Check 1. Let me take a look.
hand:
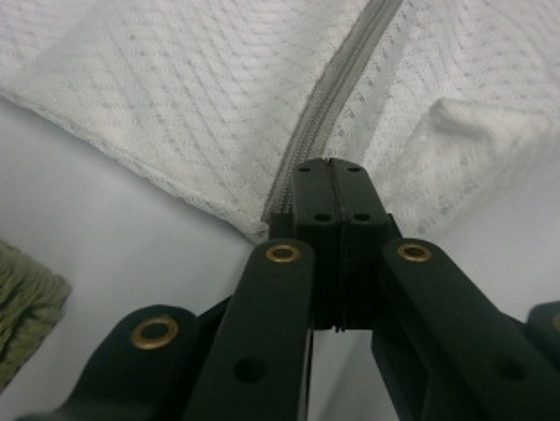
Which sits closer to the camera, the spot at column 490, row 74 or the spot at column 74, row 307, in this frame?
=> the spot at column 74, row 307
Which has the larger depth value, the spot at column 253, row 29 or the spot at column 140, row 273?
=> the spot at column 253, row 29
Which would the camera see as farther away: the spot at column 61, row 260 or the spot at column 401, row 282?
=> the spot at column 61, row 260
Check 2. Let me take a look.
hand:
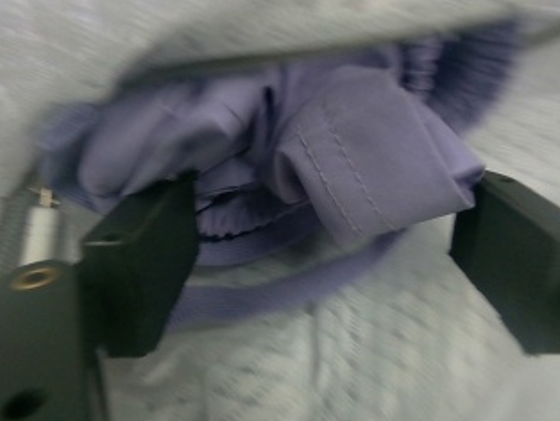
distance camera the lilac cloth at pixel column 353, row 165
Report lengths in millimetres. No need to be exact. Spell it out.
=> eighty-one millimetres
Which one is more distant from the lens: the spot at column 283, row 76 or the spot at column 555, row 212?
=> the spot at column 283, row 76
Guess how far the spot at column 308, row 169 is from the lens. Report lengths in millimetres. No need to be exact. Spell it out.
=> eighty-three millimetres
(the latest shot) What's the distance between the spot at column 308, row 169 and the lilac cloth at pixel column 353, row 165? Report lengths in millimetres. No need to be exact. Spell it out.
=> ten millimetres
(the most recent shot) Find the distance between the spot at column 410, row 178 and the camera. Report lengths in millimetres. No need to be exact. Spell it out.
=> seventy-nine millimetres
